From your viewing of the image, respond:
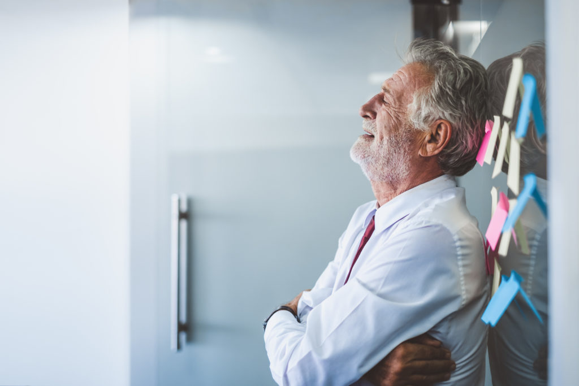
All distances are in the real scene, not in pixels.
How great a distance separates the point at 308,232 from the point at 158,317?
0.63 meters

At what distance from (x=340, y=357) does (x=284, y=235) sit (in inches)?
27.0

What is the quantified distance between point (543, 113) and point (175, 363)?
139cm

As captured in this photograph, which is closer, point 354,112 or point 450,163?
point 450,163

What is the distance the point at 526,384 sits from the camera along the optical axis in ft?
2.31

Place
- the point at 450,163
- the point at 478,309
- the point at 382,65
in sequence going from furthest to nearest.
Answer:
the point at 382,65 > the point at 450,163 > the point at 478,309

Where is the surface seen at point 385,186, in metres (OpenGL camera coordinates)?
(0.25, 0.02, -1.06)

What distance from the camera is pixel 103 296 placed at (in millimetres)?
1507

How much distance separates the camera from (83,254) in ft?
4.92

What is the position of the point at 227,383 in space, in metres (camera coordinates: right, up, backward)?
(-0.22, -0.68, -1.46)

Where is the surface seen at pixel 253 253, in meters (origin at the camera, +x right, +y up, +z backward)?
(-0.13, -0.21, -1.44)

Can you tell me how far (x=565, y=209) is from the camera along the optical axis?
51 cm

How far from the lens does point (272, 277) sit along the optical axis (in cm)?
144

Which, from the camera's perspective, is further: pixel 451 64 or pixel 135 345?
pixel 135 345

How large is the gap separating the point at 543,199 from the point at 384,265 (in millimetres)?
311

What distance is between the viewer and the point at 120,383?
1.51 m

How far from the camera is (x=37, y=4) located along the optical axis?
151cm

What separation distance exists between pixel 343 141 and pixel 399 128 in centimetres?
40

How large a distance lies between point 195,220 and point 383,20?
956mm

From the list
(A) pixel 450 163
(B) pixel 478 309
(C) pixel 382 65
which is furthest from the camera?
(C) pixel 382 65

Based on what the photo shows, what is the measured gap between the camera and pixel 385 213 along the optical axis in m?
0.96

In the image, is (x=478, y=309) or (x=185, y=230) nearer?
(x=478, y=309)

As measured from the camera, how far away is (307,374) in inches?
30.9
